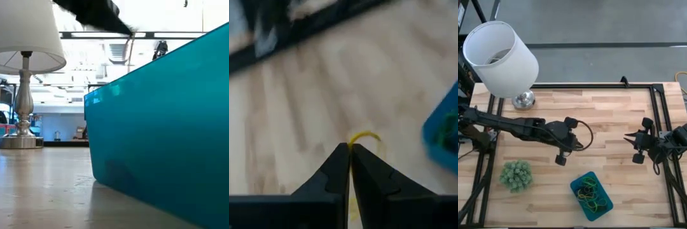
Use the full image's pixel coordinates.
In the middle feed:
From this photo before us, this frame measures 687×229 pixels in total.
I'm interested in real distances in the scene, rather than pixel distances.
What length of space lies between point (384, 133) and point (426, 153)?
0.067 meters

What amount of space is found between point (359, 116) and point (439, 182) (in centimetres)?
15.2

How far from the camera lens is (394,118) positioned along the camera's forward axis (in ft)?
1.103

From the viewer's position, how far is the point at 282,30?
47.2cm

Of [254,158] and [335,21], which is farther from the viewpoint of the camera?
[335,21]

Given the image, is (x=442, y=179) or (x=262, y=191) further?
(x=262, y=191)

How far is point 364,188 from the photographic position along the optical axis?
0.079 m

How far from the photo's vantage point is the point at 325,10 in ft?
1.632

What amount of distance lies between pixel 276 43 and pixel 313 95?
0.198 m

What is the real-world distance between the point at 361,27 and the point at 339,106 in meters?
0.211

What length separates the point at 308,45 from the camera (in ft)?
1.594

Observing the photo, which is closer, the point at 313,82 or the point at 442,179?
the point at 442,179

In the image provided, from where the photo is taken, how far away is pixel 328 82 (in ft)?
1.347

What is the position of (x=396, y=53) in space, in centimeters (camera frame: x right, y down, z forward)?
(10.2, -11.9, 40.5)

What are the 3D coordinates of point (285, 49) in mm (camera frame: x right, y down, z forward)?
(-143, -160, 499)

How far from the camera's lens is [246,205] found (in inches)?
1.31

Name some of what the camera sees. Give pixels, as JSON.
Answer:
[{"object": "yellow rubber band", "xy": [366, 136]}]

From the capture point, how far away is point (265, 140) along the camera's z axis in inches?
14.82
